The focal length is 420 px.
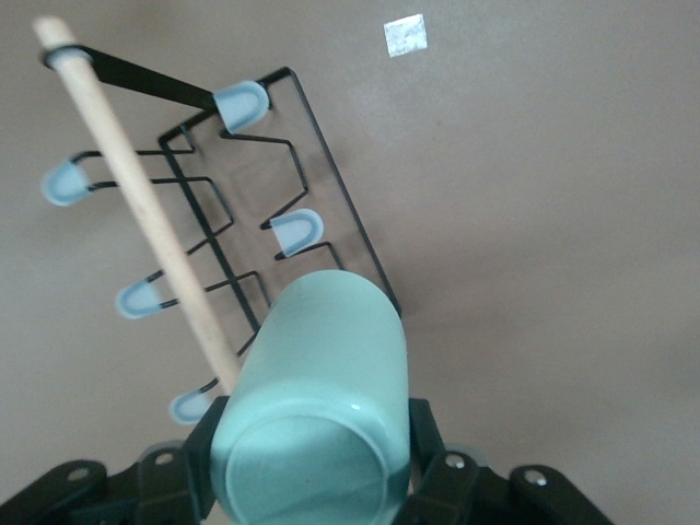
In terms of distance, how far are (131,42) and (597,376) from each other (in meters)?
0.49

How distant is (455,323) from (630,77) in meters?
0.23

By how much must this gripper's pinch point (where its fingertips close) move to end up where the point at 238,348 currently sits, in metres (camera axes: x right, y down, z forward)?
(-0.099, 0.021, 0.243)

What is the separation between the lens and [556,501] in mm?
95

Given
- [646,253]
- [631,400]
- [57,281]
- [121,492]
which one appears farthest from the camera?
[57,281]

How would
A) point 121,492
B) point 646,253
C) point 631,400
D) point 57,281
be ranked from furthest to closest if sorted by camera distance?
point 57,281 > point 631,400 > point 646,253 > point 121,492

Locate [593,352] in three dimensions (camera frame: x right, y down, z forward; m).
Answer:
(0.205, 0.076, 0.358)

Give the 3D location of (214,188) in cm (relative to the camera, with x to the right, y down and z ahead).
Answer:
(-12.0, -6.6, 36.9)

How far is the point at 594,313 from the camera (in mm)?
350

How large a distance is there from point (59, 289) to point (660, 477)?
1.947 ft

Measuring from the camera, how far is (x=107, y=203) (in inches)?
15.40

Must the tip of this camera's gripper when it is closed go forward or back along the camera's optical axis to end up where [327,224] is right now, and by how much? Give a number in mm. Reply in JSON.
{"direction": "forward", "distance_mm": 201}

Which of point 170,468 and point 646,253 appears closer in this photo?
point 170,468

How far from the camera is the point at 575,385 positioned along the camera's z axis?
0.37m

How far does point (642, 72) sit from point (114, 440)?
0.59 metres

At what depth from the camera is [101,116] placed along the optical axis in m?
0.18

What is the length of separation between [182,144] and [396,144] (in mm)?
185

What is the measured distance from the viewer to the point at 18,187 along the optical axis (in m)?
0.40

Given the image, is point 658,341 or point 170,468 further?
point 658,341

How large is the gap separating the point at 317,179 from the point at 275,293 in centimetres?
11.0

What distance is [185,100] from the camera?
27.3cm

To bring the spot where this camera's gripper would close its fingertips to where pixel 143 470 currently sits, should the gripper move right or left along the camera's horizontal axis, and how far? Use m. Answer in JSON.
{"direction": "left", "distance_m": 0.042}

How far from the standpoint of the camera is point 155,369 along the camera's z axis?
42.6cm

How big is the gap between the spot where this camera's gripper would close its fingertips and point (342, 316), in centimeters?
4.4

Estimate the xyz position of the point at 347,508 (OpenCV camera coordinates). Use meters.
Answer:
(-0.001, 0.065, 0.112)

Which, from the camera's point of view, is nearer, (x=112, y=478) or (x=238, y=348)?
(x=112, y=478)

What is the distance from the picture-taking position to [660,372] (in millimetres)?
354
